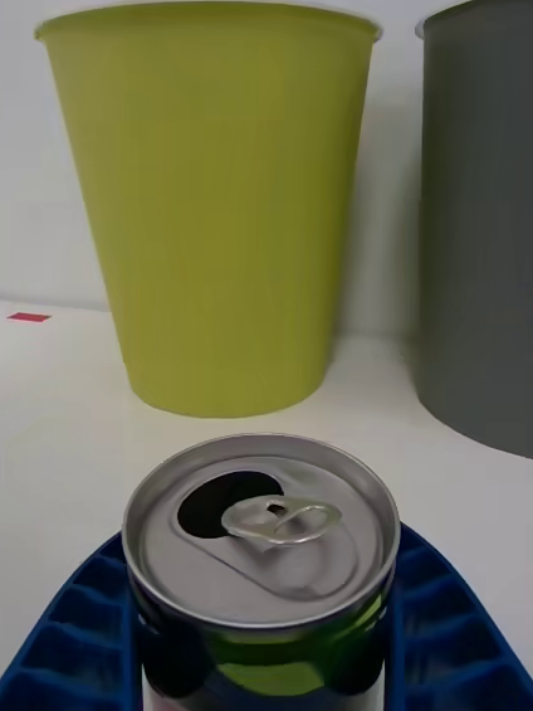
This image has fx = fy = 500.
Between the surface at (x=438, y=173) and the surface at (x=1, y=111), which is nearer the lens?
surface at (x=438, y=173)
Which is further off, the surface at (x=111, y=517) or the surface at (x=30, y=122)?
surface at (x=30, y=122)
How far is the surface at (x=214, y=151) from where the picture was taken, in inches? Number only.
9.9
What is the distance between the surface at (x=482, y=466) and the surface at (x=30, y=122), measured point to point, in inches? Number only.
19.4
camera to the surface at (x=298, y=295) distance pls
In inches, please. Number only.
12.1
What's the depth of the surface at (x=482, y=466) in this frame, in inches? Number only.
11.0
